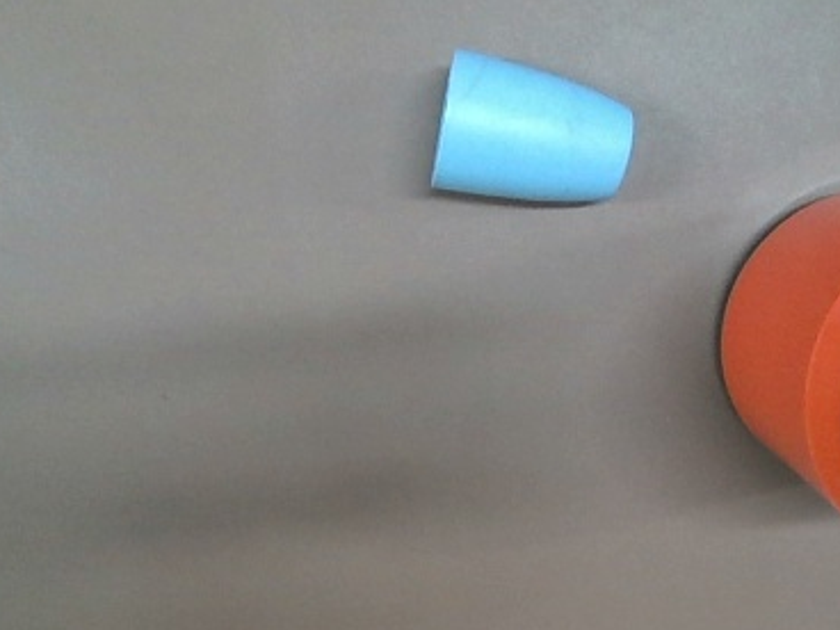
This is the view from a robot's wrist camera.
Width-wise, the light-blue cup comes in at 0.068 m.
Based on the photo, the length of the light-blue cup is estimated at 0.107 m.
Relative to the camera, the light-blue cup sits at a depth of 0.482 m.
